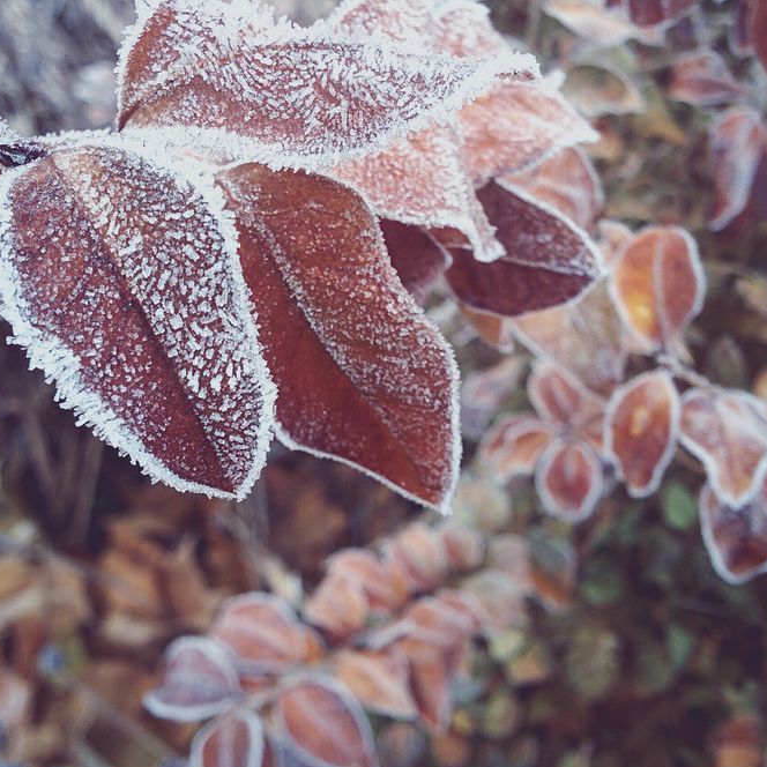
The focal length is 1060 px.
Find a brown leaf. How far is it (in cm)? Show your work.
Pixel: (138, 307)
Endpoints: (49, 156), (244, 493)
Span in the image = √((244 − 49)² + (493 − 156)²) = 389 px
Physical span ≈ 4.6 cm
Distance = focal length × physical span / span in the image = 1060 × 4.6 / 389 = 12.5 cm
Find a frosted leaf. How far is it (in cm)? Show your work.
Pixel: (285, 81)
Endpoints: (119, 66), (534, 79)
Span in the image = √((534 − 119)² + (79 − 66)²) = 415 px
Physical span ≈ 5.3 cm
Distance = focal length × physical span / span in the image = 1060 × 5.3 / 415 = 13.5 cm
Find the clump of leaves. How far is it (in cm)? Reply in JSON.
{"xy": [170, 218], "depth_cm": 12.7}
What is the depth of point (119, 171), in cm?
13.1
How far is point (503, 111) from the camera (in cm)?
18.3
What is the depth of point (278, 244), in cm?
14.4
